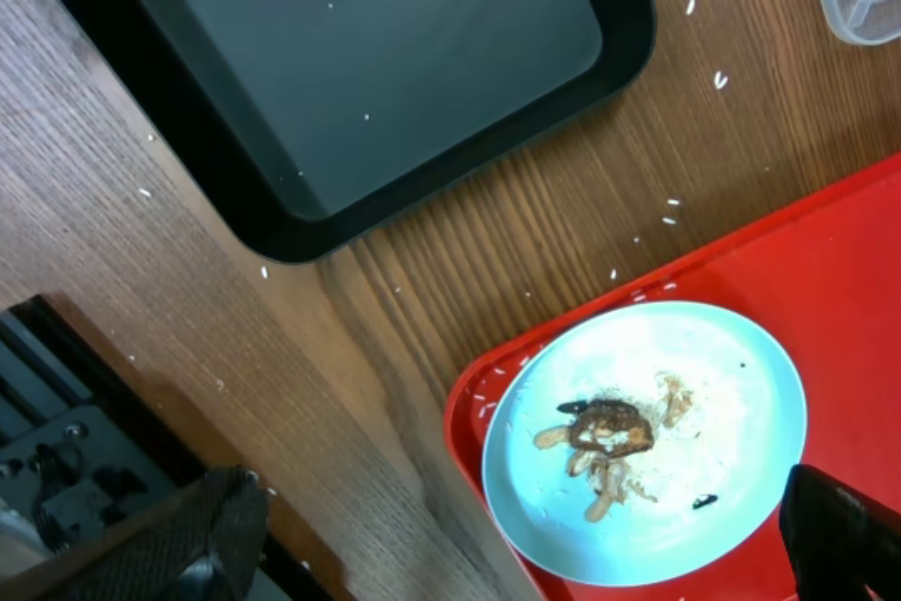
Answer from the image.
[request] Which image direction, right or left, takes a centred tool away from the black tray @ (294,216)?
[reply] right
[request] If the camera swivels sideways, in which direction, right or left, is the red tray @ (891,274) lost before it is ever centred?
[reply] left
